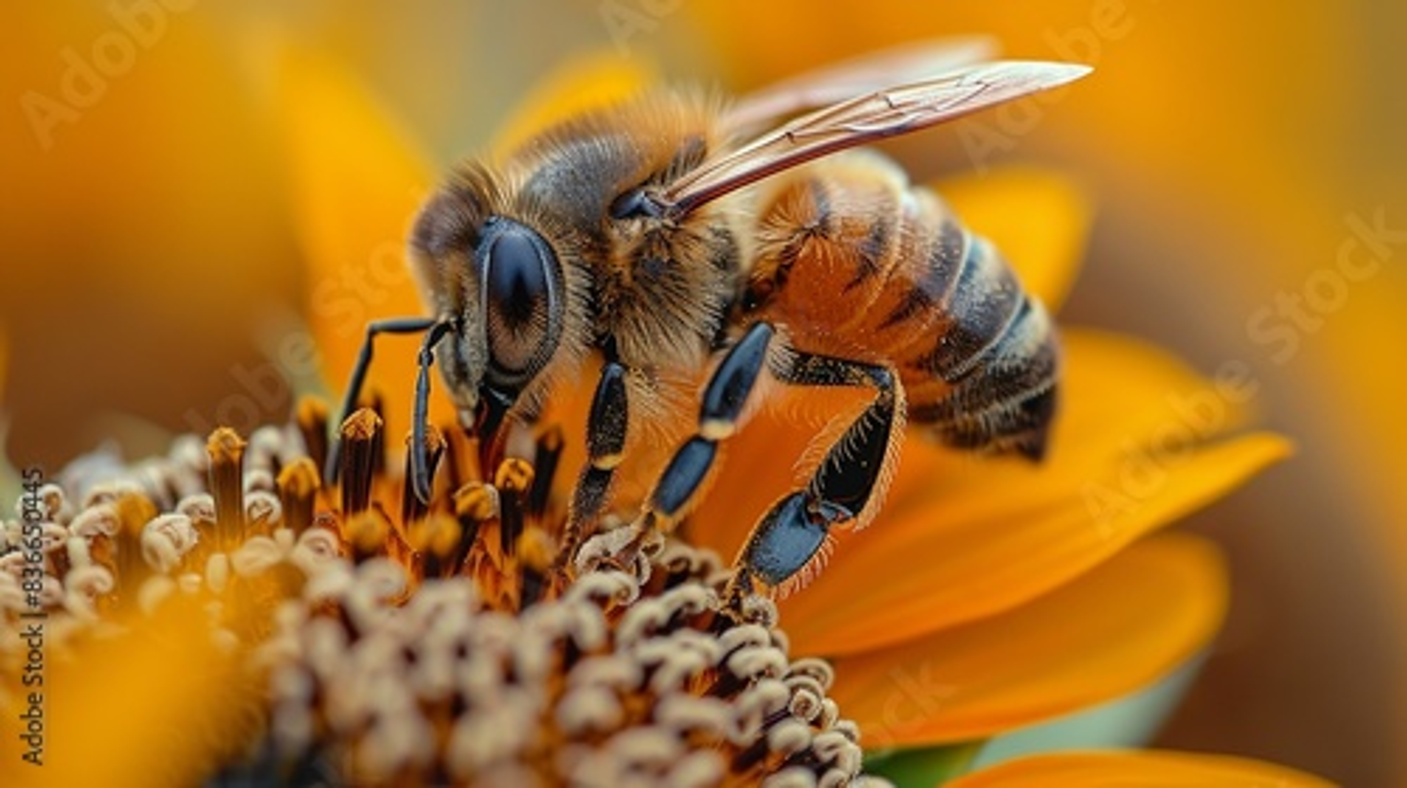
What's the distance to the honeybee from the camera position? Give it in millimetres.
Approximately 58 mm.

